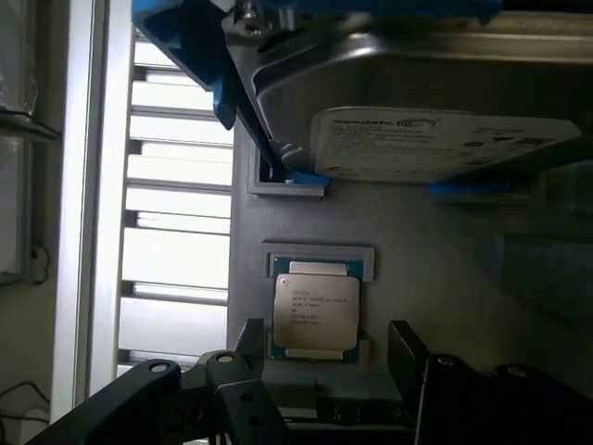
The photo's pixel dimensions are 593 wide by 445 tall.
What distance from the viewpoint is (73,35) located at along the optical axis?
197 mm

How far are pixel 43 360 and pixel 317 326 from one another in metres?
1.21

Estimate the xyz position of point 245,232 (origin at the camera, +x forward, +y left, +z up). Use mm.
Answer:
(195, 27, -3)

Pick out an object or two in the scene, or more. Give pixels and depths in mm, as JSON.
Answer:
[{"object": "cpu", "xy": [315, 314], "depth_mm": 182}, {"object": "hard drive", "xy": [435, 139], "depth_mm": 94}, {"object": "holder", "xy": [368, 263], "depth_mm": 183}]

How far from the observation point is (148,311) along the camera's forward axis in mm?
207

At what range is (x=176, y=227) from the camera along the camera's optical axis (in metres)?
0.20

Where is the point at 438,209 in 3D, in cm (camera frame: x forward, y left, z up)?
(19.1, -7.5, 0.9)

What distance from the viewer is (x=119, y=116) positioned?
20.1 centimetres

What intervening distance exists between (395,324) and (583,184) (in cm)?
12.7

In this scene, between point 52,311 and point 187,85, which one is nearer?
point 187,85

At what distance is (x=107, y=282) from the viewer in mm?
206

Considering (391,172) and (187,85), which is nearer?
(391,172)

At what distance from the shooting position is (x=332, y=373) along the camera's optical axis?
197mm

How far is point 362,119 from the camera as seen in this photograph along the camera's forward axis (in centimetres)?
7.9

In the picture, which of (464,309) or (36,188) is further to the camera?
(36,188)

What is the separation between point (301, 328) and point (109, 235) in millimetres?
119

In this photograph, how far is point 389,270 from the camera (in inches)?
7.60

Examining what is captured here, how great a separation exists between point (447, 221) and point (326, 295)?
2.95 inches
